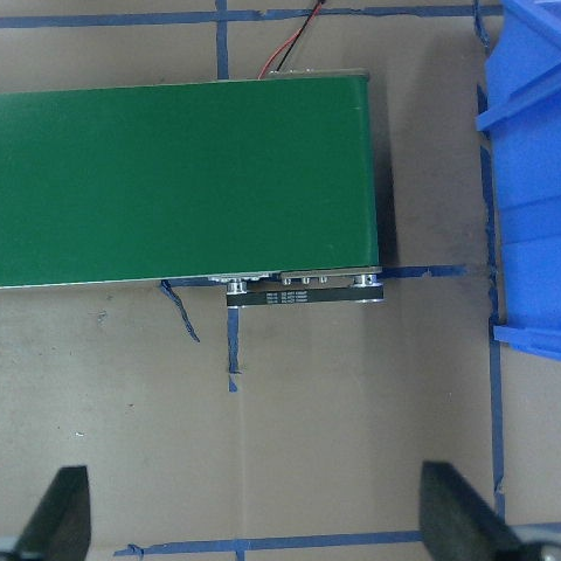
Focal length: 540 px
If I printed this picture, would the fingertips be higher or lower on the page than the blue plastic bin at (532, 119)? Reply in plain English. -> The fingertips are lower in the picture.
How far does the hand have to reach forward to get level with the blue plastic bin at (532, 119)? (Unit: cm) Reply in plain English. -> The fingertips would draw even with the blue plastic bin after a forward move of 28 centimeters.
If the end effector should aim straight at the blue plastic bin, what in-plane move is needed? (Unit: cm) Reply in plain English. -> The lateral and vertical move bringing the gripper in line with the blue plastic bin is 24 centimeters to the right and 15 centimeters up.
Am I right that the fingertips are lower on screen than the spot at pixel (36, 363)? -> Yes.
